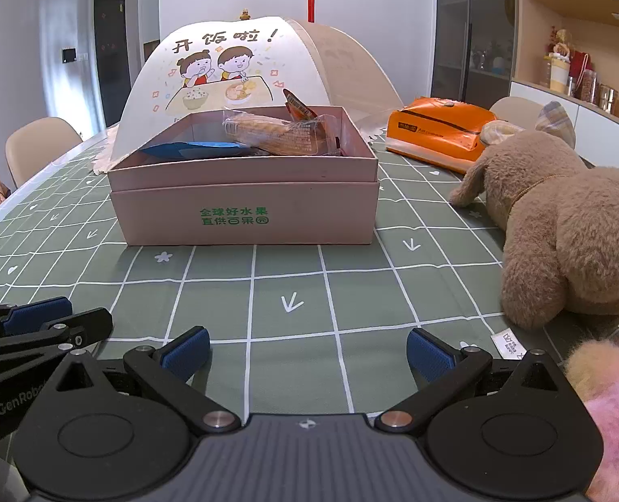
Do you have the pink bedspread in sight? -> no
At which pixel can you see the brown plush dog, and how far away, in m? It may not be in the frame, in which case answer 'N/A'. -> (547, 213), 0.143 meters
Distance of the surface at (104, 213) from camera < 0.5 meters? -> yes
Find the blue packet. Give the pixel, then the depth in m. It may not be in the frame, in which case answer 'N/A'. -> (191, 149), 0.239 meters
From this vantage point, how far off is the pink cardboard box near (244, 213), in m? It may not be in the frame, in which case answer 'N/A'. -> Close to 0.208 meters.
Where in the image do you see the domed food cover, and how far from the camera (in m)? It may not be in the frame, in which case answer 'N/A'. -> (232, 64), 0.395 meters
